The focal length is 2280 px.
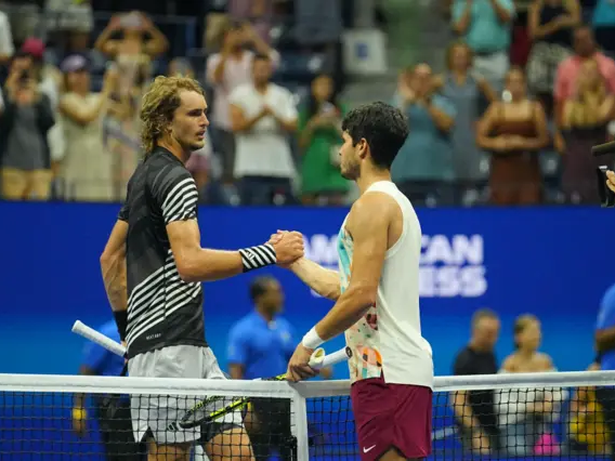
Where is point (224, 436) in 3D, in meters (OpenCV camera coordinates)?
(-0.38, 0.95, 10.49)

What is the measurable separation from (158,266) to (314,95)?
12666 mm

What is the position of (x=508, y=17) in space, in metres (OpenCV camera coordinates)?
(2.20, -2.33, 24.89)

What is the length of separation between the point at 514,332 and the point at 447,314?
1.21 meters

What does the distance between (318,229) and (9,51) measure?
380cm

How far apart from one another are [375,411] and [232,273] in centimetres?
90

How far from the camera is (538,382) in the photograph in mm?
10872

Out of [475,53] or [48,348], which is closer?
[48,348]

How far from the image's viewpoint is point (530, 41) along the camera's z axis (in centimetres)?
2580

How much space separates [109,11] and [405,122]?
16148 mm

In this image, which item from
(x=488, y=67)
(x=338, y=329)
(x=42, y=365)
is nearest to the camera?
(x=338, y=329)

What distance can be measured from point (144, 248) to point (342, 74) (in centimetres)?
1580

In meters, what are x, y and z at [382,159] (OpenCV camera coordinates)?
(0.32, -0.31, 9.82)

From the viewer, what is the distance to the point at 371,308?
966cm

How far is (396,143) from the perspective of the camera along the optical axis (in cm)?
978

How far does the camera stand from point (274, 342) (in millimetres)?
18767

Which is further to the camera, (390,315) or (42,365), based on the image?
(42,365)

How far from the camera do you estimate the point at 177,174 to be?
32.9 ft

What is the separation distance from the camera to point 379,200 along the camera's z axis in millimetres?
9544

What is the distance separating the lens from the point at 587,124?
23.1 metres

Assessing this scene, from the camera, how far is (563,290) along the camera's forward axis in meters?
22.4

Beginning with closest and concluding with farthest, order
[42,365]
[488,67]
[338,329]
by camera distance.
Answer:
[338,329]
[42,365]
[488,67]
